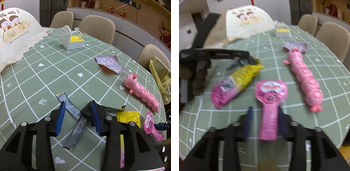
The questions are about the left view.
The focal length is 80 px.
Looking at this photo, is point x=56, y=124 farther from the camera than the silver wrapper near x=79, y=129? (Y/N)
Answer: N
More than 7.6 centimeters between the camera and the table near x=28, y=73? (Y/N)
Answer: Y
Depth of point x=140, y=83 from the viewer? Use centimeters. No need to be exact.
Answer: approximately 21 centimeters
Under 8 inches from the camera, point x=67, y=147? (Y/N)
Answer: Y
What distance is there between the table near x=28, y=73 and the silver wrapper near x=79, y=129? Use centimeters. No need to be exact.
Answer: approximately 16 centimeters
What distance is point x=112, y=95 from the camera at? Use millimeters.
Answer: approximately 166 millimeters
